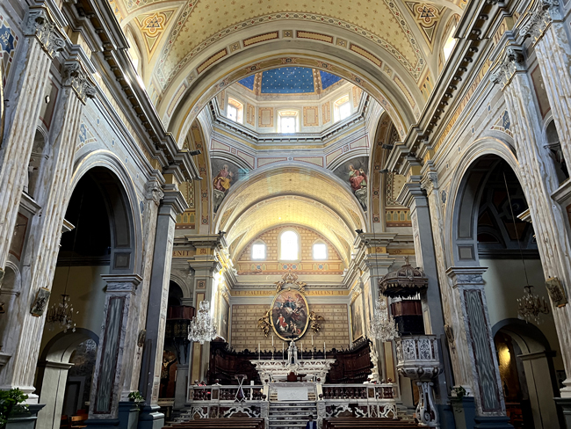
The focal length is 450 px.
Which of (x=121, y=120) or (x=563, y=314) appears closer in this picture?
(x=563, y=314)

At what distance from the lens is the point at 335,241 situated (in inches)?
1031

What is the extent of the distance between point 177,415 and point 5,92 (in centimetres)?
1278

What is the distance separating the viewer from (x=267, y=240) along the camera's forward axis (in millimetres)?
27531

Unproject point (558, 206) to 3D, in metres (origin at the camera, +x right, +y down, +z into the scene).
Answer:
(3.39, -0.10, 5.61)

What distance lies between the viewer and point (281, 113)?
21.0 meters

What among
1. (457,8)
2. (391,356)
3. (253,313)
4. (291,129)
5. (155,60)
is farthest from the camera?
(253,313)

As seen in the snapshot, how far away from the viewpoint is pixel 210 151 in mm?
18500

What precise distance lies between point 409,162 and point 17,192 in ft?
29.2

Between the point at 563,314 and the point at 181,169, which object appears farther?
the point at 181,169

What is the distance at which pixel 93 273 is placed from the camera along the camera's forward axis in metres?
11.2

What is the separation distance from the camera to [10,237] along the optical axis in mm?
5059

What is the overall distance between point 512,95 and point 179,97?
7949 millimetres

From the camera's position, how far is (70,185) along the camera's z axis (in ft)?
22.0

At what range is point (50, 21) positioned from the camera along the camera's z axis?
5.86 meters

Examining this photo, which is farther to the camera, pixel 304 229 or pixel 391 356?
pixel 304 229

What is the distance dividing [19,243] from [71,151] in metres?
1.63

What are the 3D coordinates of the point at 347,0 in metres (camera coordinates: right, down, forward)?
(1.52, -5.26, 11.11)

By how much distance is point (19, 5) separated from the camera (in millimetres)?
5477

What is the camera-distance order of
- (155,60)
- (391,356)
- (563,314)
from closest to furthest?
(563,314)
(155,60)
(391,356)

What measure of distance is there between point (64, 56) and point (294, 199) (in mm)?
17557

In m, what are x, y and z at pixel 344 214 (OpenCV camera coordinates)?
(2.85, -0.02, 21.73)

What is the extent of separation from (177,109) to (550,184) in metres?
9.02
